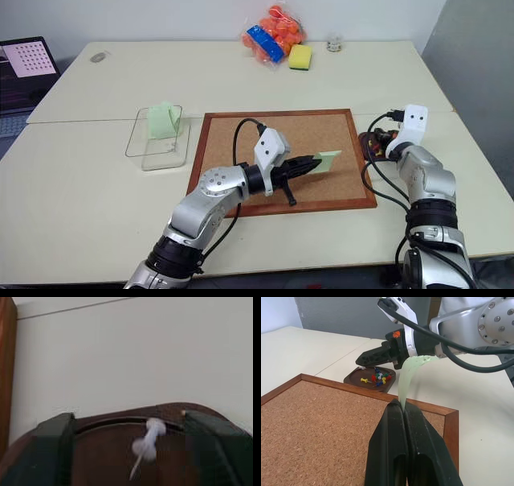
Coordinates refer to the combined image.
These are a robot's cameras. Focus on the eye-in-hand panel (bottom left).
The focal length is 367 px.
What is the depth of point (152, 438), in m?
0.14
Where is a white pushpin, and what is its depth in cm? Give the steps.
Location: (147, 440)
Edges: (134, 474), (156, 418)
Apparent size = √((156 − 134)² + (474 − 418)²) = 60 px
True size ≈ 2.2 cm
Depth = focal length × true size ÷ apparent size = 367 × 2.2 ÷ 60 = 13.5 cm
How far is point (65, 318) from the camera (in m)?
0.18
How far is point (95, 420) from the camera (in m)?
0.14
